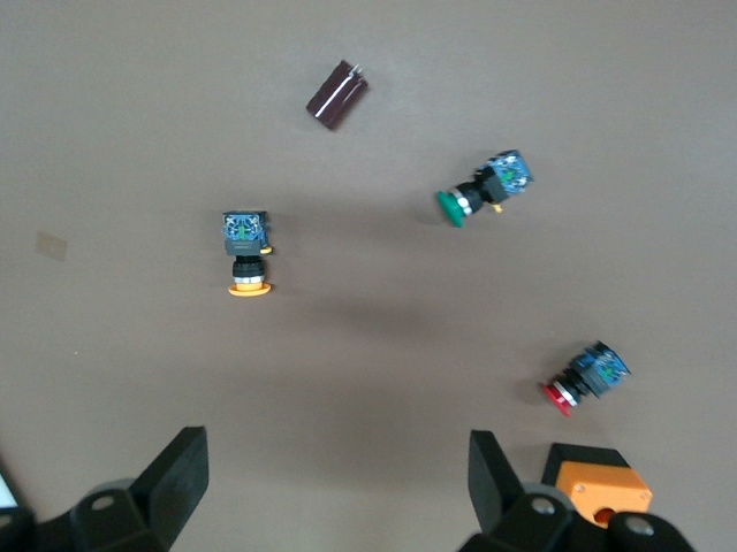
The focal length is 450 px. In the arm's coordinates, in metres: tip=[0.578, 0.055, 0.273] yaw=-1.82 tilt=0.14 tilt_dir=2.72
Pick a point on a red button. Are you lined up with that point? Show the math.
Red button: at (584, 378)
Going straight down, the gripper lands at: (364, 265)
Error right in the picture ≈ 0.218 m
Error up in the picture ≈ -0.113 m
Picture right, in the arm's axes = (cos(yaw), sin(yaw)) = (cos(-1.82), sin(-1.82)) = (-0.247, -0.969)
Picture up, in the arm's axes = (-sin(yaw), cos(yaw)) = (0.969, -0.247)
Move = error right × picture right + error up × picture up = 0.218 × (-0.247, -0.969) + (-0.113) × (0.969, -0.247) = (-0.163, -0.183) m
Goal = tip + move = (0.578, 0.055) + (-0.163, -0.183) = (0.415, -0.128) m
Distance to move = √((-0.163)² + (-0.183)²) = 0.245 m
Lined up (within 0.02 m)? 0.245 ≥ 0.02, so no
